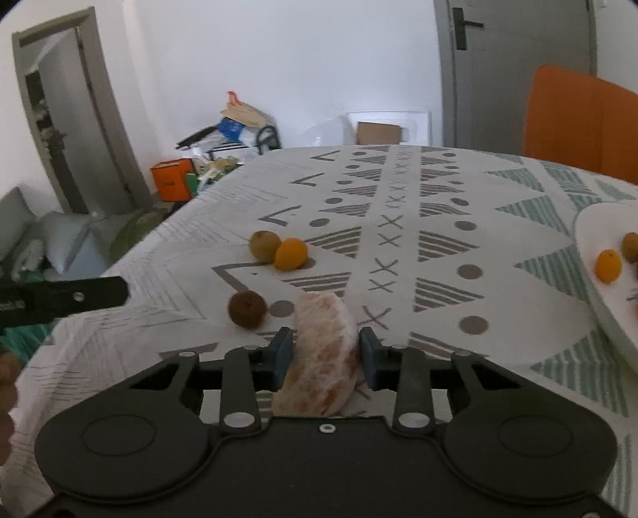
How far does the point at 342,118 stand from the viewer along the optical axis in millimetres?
1484

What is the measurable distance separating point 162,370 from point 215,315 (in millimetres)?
132

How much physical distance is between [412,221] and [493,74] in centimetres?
145.4

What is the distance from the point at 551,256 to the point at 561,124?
0.49 m

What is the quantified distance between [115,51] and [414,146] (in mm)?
2712

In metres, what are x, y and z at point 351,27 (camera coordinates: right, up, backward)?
(0.126, 1.246, -1.198)

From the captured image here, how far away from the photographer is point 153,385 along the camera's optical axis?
7.2cm

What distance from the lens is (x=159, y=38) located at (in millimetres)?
1479

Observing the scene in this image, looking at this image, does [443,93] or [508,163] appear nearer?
[508,163]

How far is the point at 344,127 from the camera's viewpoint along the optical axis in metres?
1.49

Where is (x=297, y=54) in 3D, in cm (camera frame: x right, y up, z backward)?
(-17.2, 119.9, -139.2)

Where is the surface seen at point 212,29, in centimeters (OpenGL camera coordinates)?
(-75.3, 153.2, -138.4)

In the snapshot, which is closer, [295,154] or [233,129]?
[295,154]

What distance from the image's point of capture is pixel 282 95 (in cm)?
159.2

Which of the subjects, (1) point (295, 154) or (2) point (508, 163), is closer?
(2) point (508, 163)

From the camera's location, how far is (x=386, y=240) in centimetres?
23.7

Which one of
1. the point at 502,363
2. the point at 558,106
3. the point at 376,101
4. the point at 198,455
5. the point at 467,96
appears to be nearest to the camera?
the point at 198,455

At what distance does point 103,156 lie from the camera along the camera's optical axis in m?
2.03

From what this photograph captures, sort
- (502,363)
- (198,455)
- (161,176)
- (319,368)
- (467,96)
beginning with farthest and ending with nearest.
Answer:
(161,176), (467,96), (502,363), (319,368), (198,455)

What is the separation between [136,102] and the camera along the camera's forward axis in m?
1.89

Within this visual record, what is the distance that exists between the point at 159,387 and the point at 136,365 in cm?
13.9

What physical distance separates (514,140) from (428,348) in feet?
5.27

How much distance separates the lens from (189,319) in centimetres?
20.5
